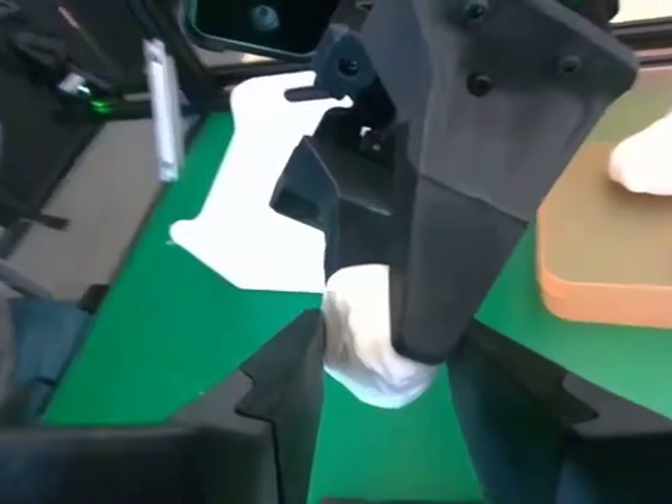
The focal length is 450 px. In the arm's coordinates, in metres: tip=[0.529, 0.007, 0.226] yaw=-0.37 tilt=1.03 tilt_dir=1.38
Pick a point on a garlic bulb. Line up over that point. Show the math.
Garlic bulb: at (661, 160)
Where the gripper would land: (465, 489)
Gap right in the picture ≈ 0.173 m
Gap up in the picture ≈ 0.197 m
Picture right, in the arm's axes = (cos(yaw), sin(yaw)) = (cos(-0.37), sin(-0.37)) = (0.932, -0.362)
Picture up, in the arm's axes = (-sin(yaw), cos(yaw)) = (0.362, 0.932)
Move = gap right · picture right + gap up · picture up = 0.173 · (0.932, -0.362) + 0.197 · (0.362, 0.932) = (0.233, 0.121) m
New position = tip + move = (0.529, 0.007) + (0.233, 0.121) = (0.762, 0.128) m
Length of the move = √(0.233² + 0.121²) = 0.263 m
Lined up before the move (within 0.02 m)? 0.263 ≥ 0.02, so no
